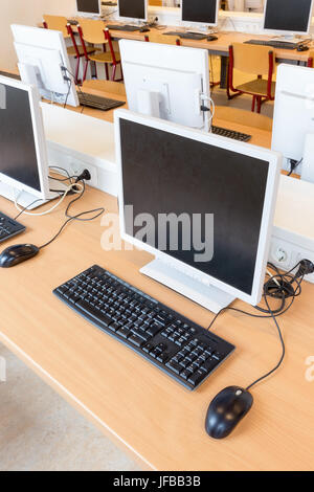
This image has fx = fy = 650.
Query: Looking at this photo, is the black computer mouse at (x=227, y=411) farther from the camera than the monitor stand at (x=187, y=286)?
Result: no
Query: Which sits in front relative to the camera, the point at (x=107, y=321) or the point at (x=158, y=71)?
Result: the point at (x=107, y=321)
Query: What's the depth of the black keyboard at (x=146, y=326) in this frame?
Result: approx. 135cm
